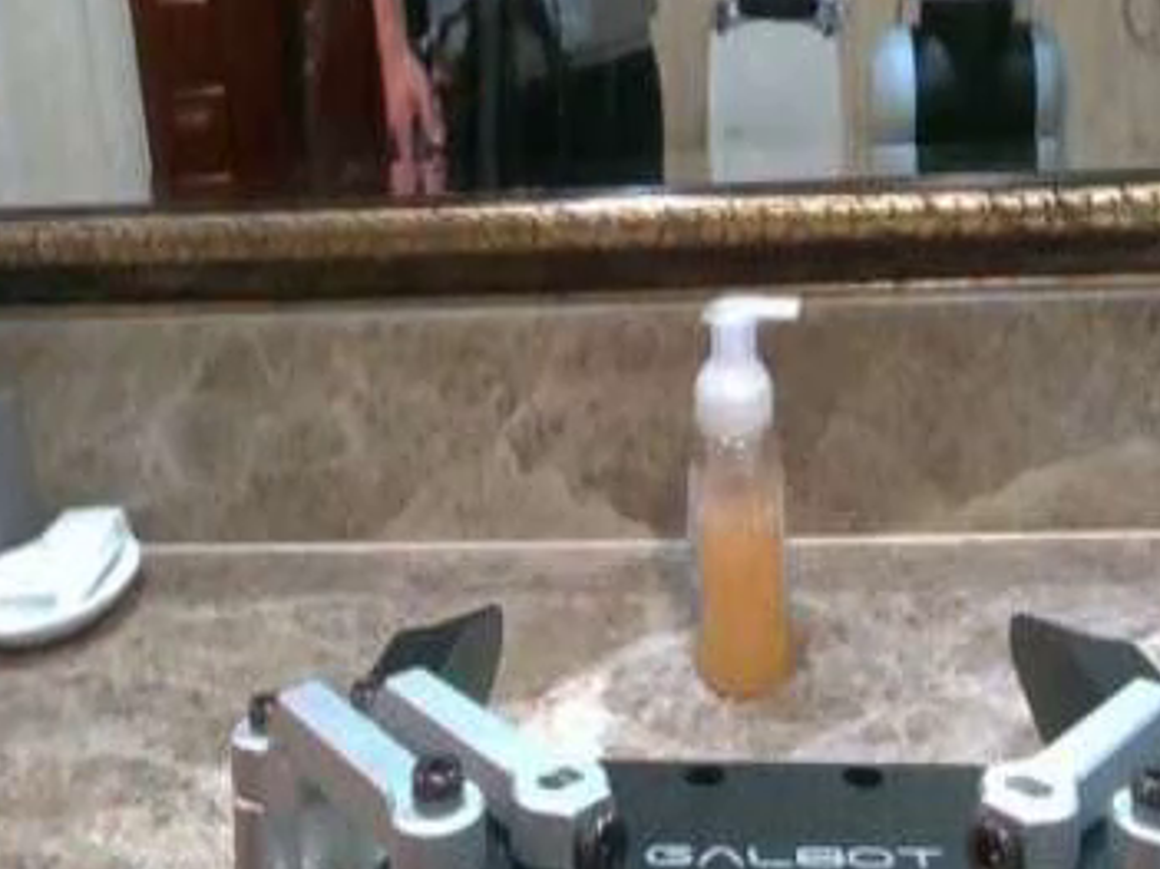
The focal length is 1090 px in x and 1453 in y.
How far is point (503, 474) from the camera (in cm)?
60.5
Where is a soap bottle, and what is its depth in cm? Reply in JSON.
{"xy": [738, 480], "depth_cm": 49.3}
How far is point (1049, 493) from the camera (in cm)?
59.6
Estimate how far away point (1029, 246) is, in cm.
57.8
